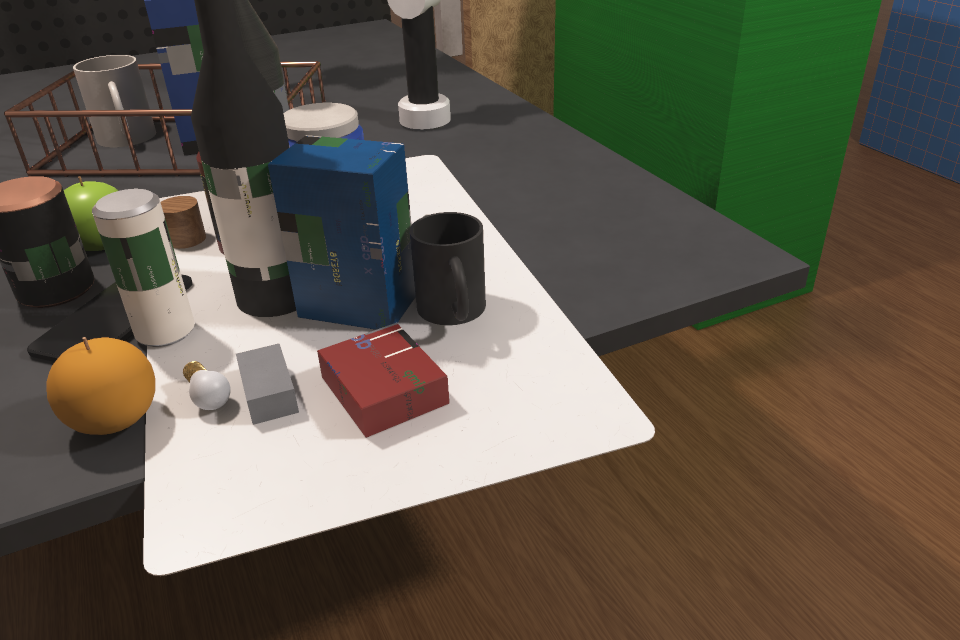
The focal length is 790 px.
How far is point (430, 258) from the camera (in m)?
0.68
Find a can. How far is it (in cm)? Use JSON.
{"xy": [144, 266], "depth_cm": 65.9}
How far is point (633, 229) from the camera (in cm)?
86.6
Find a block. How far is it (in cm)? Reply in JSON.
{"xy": [267, 383], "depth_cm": 61.8}
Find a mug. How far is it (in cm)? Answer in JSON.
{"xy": [114, 96], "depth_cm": 106.3}
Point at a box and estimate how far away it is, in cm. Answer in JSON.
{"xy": [383, 378], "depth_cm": 61.0}
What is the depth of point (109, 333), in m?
0.71
